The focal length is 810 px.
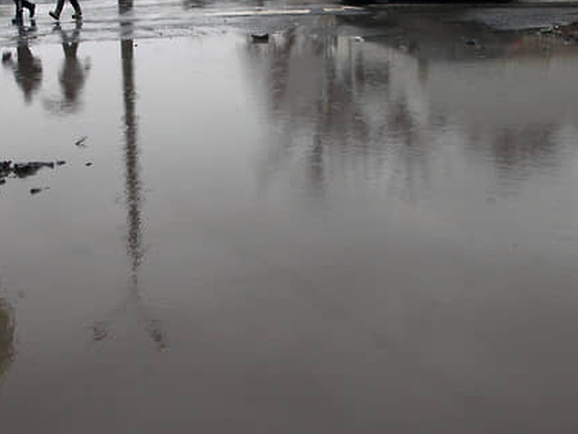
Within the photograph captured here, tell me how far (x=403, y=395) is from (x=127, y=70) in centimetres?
837

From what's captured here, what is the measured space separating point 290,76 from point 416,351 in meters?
6.78

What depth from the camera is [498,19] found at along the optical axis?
15.7m

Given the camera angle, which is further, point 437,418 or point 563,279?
point 563,279

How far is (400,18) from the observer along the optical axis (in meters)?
16.1

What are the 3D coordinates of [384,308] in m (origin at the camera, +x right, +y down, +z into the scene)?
(0.45, 0.43, 3.89)

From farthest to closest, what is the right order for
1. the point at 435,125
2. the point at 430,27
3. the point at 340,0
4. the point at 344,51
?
the point at 340,0 → the point at 430,27 → the point at 344,51 → the point at 435,125

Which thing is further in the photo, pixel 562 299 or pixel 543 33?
pixel 543 33

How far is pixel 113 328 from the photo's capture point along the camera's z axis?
12.4ft

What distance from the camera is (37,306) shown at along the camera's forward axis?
13.1 ft

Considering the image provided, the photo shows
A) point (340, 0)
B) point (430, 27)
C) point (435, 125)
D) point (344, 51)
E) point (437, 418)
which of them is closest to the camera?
point (437, 418)

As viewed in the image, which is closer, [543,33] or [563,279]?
[563,279]

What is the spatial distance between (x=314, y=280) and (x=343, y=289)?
0.17 m

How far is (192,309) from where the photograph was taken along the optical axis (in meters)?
3.93

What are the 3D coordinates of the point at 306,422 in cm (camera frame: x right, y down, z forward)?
(7, 76, 307)

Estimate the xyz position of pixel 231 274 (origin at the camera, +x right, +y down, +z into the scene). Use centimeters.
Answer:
(-30, 30, 430)

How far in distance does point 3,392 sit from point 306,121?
4.65m

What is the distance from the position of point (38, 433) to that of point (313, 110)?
5.35 metres

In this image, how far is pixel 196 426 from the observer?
121 inches

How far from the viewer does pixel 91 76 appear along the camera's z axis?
10252 millimetres

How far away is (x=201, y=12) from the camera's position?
1829 centimetres

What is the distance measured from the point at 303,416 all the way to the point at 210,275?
1352 millimetres

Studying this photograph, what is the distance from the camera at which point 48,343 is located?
3.67 m
